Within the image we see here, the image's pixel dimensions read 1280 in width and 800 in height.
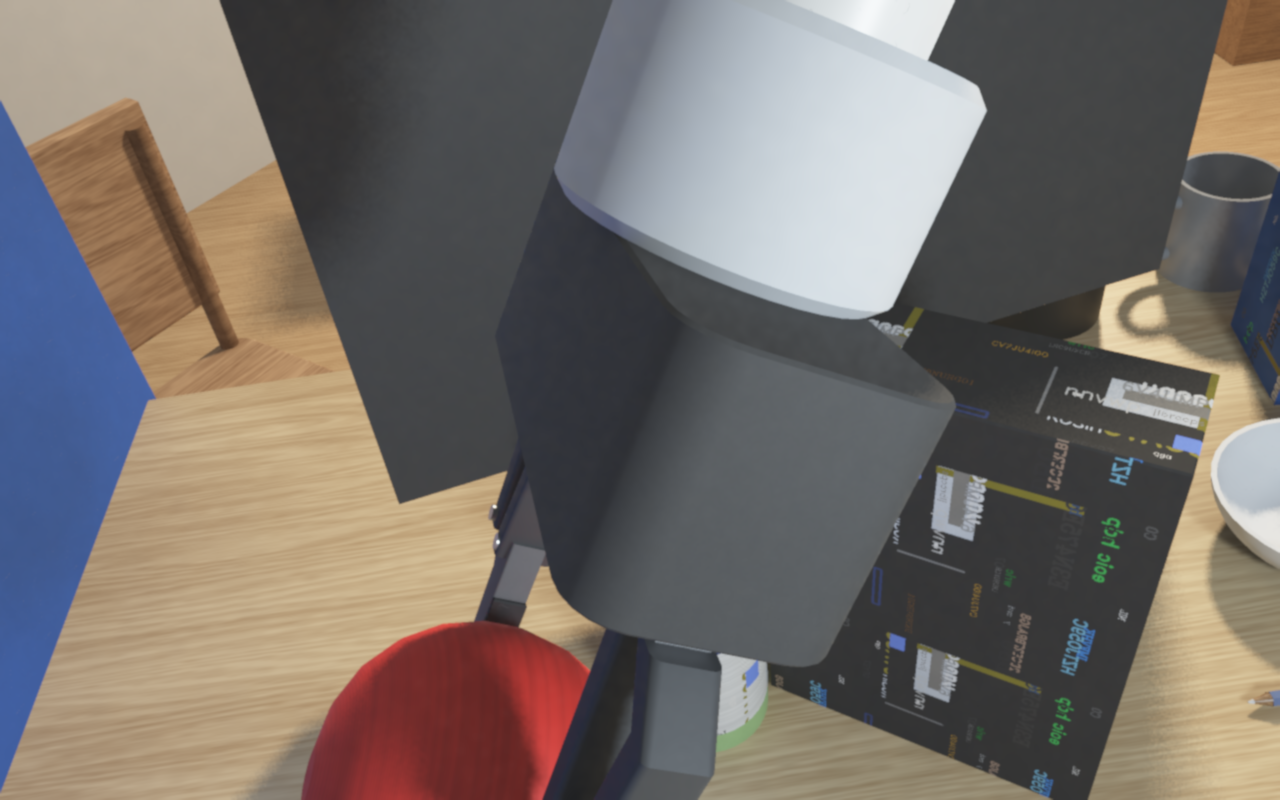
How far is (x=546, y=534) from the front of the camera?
0.587 ft

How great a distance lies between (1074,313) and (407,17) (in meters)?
0.515

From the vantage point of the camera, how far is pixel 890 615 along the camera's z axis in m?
0.478

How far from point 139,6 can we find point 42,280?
7.691 ft

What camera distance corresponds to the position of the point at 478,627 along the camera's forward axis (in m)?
0.254

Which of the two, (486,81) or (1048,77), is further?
(1048,77)

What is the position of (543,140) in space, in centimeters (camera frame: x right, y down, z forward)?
(-4.5, -12.0, 49.1)

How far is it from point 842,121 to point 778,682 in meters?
0.438

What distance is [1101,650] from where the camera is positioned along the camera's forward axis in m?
0.424

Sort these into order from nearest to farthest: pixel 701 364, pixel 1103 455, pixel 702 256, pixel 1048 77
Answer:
1. pixel 701 364
2. pixel 702 256
3. pixel 1103 455
4. pixel 1048 77

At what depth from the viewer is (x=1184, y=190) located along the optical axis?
2.483 feet

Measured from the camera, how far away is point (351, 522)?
692 mm

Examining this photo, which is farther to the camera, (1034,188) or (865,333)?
(1034,188)

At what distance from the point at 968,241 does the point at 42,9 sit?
257.3 centimetres

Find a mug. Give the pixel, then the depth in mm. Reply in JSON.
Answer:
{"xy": [1215, 223], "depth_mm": 749}

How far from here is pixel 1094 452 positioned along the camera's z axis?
0.367 m

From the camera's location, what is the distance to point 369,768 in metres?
0.223

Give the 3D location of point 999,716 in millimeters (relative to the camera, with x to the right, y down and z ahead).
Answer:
(164, 144, 483)
